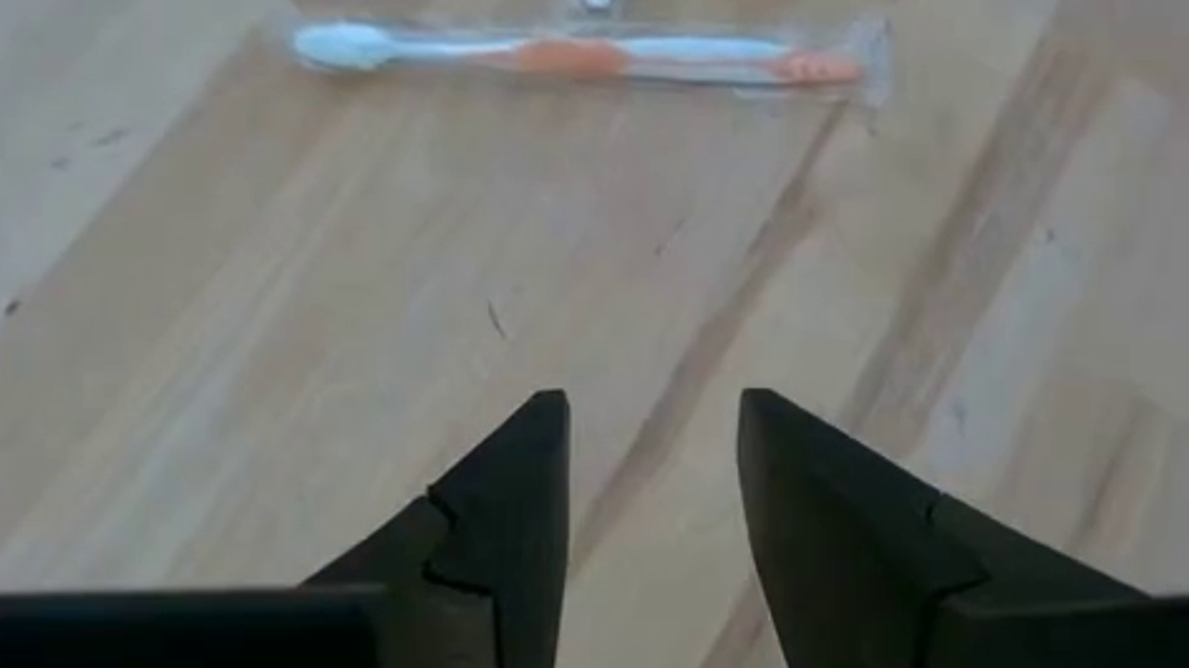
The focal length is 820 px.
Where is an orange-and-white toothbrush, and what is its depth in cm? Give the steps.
Position in the image: (333, 44)
Edge pixels: (290, 42), (864, 67)
Apparent size = √((864 - 290)² + (67 - 42)²) = 575 px
Real size ≈ 19.4 cm
Depth = focal length · real size / apparent size = 820 · 19.4 / 575 = 27.7 cm
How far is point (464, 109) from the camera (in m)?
0.273
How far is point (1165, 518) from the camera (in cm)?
22.6
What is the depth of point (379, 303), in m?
0.253
